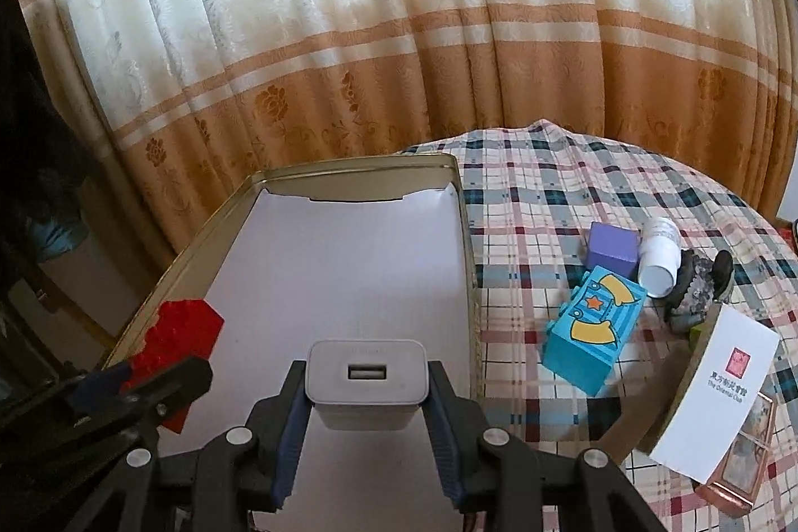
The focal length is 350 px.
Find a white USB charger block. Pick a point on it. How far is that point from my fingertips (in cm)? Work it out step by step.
Where the fingertips would meet: at (366, 376), depth: about 12.9 cm
White USB charger block: at (363, 377), depth: about 11.0 cm
Forward = object depth - fingertip depth = 11.0 - 12.9 = -1.9 cm
Right of the fingertips: about -0.1 cm
Down from the fingertips: about -0.5 cm
Total distance = sqrt(forward^2 + right^2 + down^2) = sqrt((-1.9)^2 + (-0.1)^2 + (-0.5)^2) = 2.0 cm
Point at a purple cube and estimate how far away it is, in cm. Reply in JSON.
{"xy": [611, 248], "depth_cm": 19.3}
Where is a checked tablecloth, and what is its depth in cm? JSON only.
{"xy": [557, 164], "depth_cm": 31.0}
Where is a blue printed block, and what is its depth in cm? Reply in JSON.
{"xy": [594, 333], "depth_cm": 14.2}
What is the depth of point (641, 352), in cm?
15.2
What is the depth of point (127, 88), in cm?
63.5
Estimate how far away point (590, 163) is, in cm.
30.2
